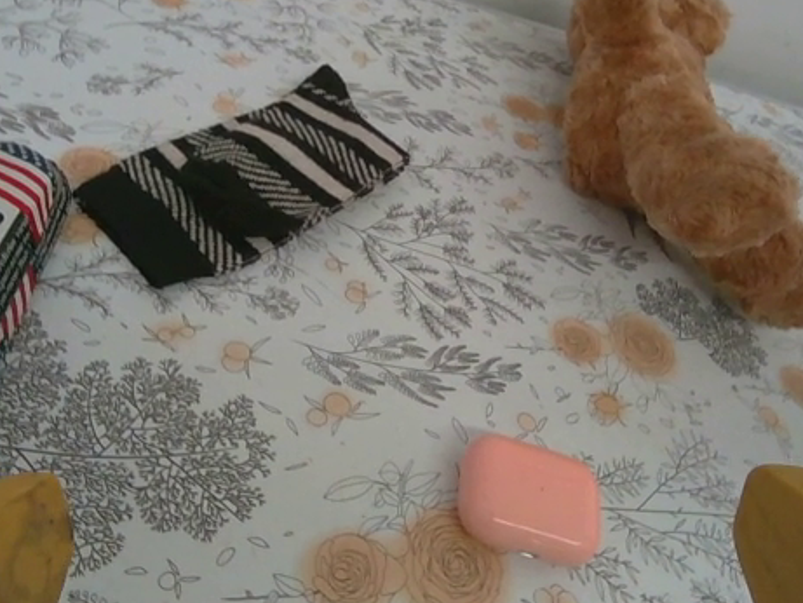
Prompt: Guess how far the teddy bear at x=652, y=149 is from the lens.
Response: That's 14.2 inches.

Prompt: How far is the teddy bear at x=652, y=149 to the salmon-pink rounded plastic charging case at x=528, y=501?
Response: Just about 7.7 inches.

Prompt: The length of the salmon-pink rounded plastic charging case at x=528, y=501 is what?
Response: Somewhere around 2.3 inches.

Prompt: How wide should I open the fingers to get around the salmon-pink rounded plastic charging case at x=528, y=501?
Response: Something like 1.7 inches.

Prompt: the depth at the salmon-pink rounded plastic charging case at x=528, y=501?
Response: Its depth is about 10.6 inches.

